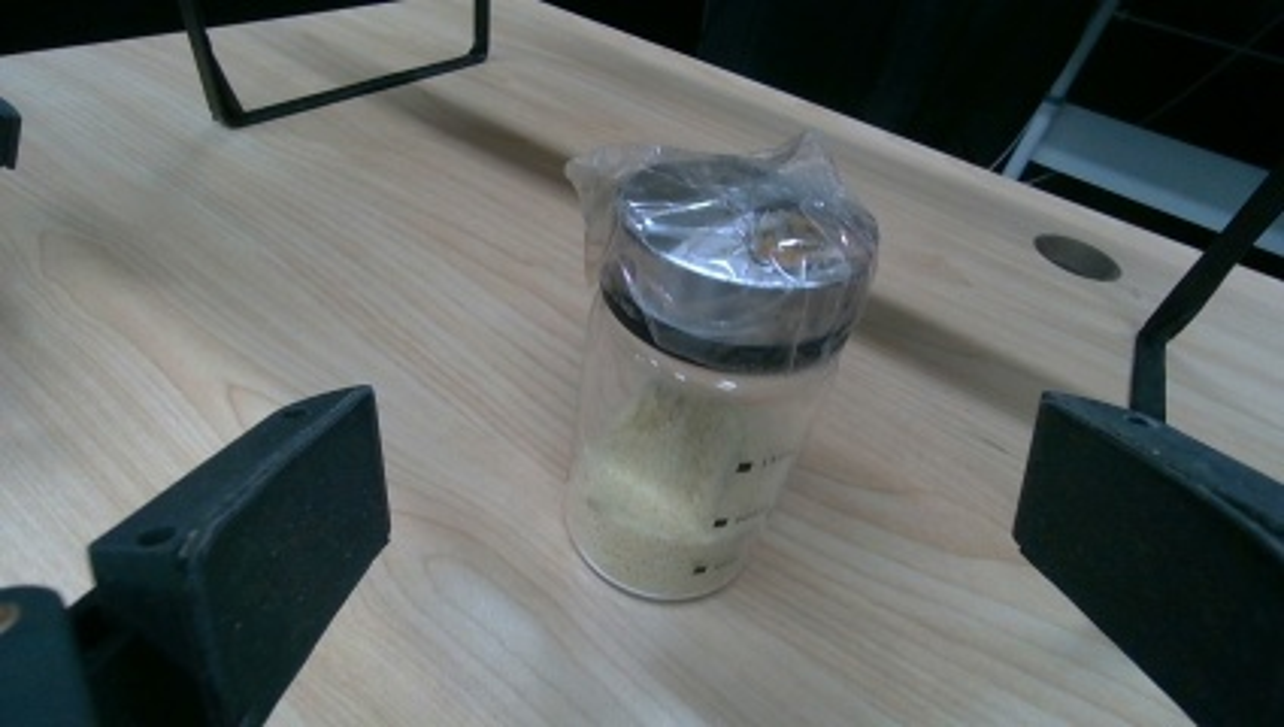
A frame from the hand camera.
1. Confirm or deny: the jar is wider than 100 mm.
Nope.
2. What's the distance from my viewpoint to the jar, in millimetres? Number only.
116
